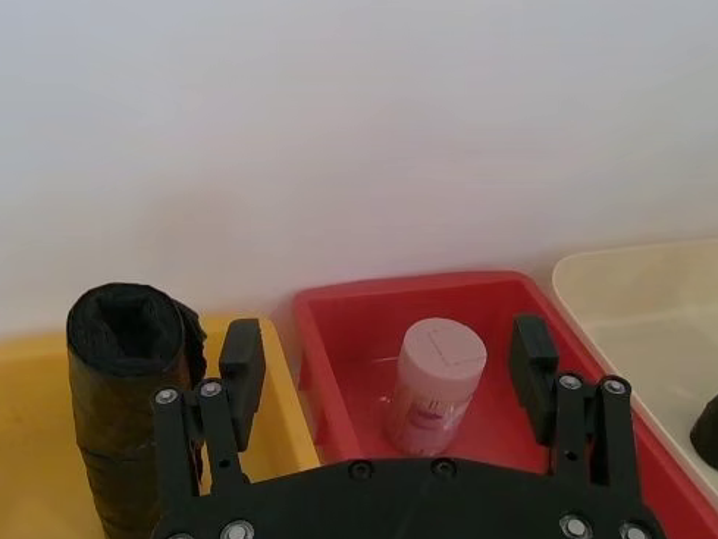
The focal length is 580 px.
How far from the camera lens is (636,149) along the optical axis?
16.99 inches

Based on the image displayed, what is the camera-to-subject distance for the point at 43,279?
30.8 centimetres

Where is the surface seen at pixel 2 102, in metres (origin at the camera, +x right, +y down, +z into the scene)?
(-0.152, -0.071, 0.249)

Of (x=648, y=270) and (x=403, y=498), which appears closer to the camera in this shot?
(x=403, y=498)

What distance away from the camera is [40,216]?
286 millimetres

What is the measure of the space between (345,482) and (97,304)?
0.15 meters

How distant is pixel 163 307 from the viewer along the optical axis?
0.23m

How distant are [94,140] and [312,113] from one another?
0.11 meters

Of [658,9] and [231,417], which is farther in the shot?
[658,9]

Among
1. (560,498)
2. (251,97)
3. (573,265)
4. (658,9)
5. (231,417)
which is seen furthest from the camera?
(573,265)

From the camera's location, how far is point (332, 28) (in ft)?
0.95

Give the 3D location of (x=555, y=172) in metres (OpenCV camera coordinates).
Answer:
(0.142, -0.070, 0.415)

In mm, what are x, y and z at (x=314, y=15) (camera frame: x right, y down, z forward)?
(-21, -123, 284)

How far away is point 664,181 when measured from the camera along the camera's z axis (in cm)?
46.7

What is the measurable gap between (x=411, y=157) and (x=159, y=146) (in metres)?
0.15

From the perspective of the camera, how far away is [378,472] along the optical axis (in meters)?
0.11

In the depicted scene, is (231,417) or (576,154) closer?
(231,417)

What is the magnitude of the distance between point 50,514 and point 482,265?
0.33m

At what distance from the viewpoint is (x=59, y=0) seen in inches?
9.30

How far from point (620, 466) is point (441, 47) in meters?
0.26

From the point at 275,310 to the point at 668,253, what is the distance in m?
0.35

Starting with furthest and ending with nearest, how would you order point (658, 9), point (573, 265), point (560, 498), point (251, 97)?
1. point (573, 265)
2. point (658, 9)
3. point (251, 97)
4. point (560, 498)

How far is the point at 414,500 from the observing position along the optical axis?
10.7 centimetres
